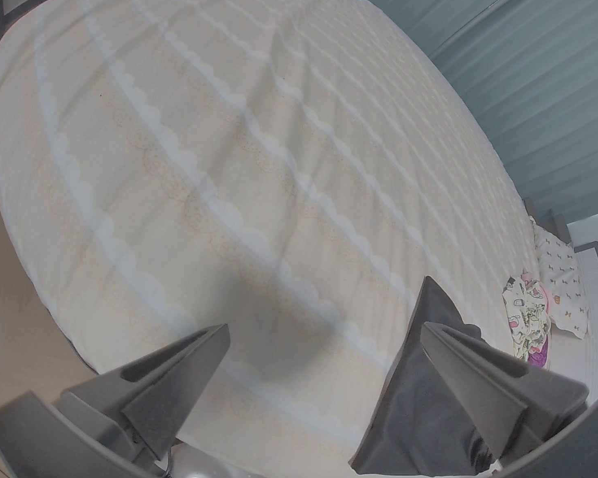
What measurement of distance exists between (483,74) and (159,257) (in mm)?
1692

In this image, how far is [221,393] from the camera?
123mm

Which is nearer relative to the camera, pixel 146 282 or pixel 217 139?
pixel 146 282

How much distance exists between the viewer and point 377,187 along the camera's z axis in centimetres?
23.9

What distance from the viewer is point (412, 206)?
26.1cm

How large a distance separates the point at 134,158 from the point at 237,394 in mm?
183

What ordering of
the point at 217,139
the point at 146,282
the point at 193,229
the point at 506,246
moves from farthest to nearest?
the point at 506,246 → the point at 217,139 → the point at 193,229 → the point at 146,282

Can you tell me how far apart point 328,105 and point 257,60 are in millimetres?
105

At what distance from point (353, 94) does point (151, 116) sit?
0.271 m

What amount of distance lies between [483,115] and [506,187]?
691 millimetres

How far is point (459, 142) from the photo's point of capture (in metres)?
0.459

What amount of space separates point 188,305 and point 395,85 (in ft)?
1.725

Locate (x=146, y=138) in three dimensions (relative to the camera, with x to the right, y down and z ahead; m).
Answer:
(-0.122, -0.076, 0.137)

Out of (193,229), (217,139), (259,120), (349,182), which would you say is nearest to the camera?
(193,229)

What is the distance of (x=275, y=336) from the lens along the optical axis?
0.149 meters

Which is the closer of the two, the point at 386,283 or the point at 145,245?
the point at 145,245

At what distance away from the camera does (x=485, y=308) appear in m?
0.303

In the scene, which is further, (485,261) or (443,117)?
(443,117)

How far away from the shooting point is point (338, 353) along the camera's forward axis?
0.540ft

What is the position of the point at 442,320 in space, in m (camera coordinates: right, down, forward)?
(0.169, 0.101, 0.211)

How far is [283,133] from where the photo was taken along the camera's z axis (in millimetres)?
197

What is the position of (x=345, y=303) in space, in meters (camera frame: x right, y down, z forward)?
(0.040, 0.058, 0.180)

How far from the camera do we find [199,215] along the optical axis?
5.81 inches
